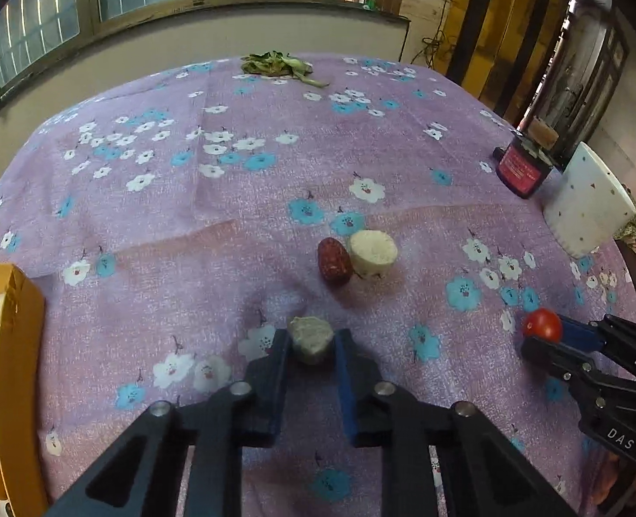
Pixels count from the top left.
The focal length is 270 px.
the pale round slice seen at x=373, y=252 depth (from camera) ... 14.0 cm
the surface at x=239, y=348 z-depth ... 11.8 cm
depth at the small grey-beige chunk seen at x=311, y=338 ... 11.5 cm
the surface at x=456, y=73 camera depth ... 94.3 cm
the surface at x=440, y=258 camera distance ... 16.4 cm
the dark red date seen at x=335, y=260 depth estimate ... 13.4 cm
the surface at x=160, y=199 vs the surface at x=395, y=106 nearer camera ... The surface at x=160, y=199
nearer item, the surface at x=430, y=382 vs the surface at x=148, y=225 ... The surface at x=430, y=382
